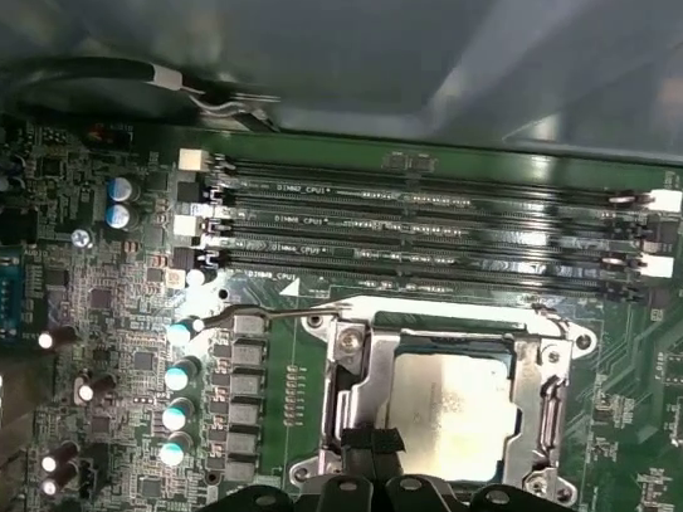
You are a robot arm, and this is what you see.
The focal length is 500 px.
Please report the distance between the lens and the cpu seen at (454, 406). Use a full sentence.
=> From the viewpoint of this photo, the cpu seen at (454, 406) is 16.8 centimeters away.
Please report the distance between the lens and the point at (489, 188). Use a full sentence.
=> From the viewpoint of this photo, the point at (489, 188) is 17.0 centimeters away.
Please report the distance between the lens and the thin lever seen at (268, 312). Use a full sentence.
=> From the viewpoint of this photo, the thin lever seen at (268, 312) is 17.4 centimeters away.
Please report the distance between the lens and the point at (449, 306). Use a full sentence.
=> From the viewpoint of this photo, the point at (449, 306) is 17.3 centimeters away.
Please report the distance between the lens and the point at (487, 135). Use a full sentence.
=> From the viewpoint of this photo, the point at (487, 135) is 15.5 centimeters away.
